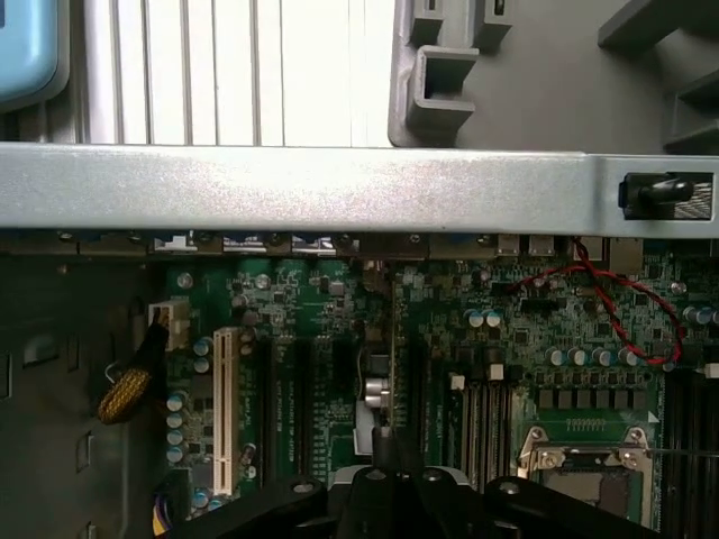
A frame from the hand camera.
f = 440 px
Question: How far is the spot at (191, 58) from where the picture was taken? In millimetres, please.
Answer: Close to 250 millimetres.

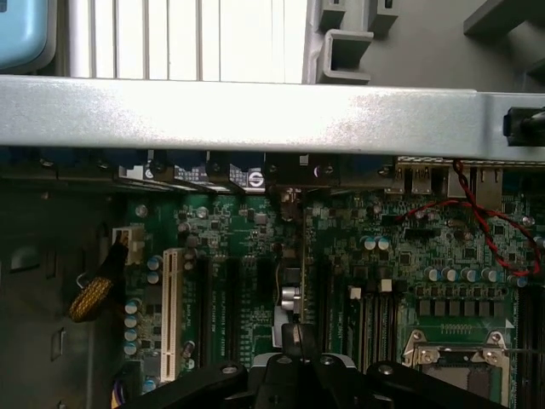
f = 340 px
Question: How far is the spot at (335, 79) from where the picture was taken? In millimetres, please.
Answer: Close to 213 millimetres.

